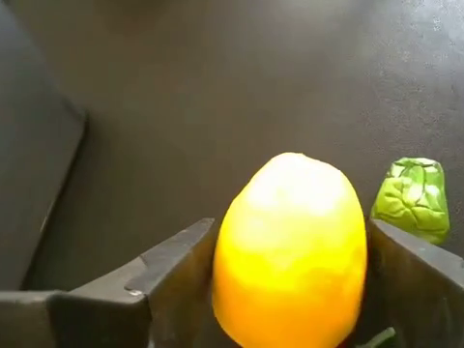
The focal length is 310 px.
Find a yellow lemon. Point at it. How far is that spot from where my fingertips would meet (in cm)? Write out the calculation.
Where the fingertips would meet: pixel (294, 232), depth ≈ 11.0 cm
Yellow lemon: pixel (289, 259), depth ≈ 8.5 cm
Ahead = object depth − fingertip depth = 8.5 − 11.0 = -2.5 cm
Right of the fingertips ≈ -0.4 cm
Down from the fingertips ≈ 0.3 cm
Total distance = √(ahead² + right² + down²) = √((-2.5)² + (-0.4)² + 0.3²) = 2.5 cm
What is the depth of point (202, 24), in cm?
19.2
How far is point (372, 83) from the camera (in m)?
0.159
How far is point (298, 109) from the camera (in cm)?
15.8
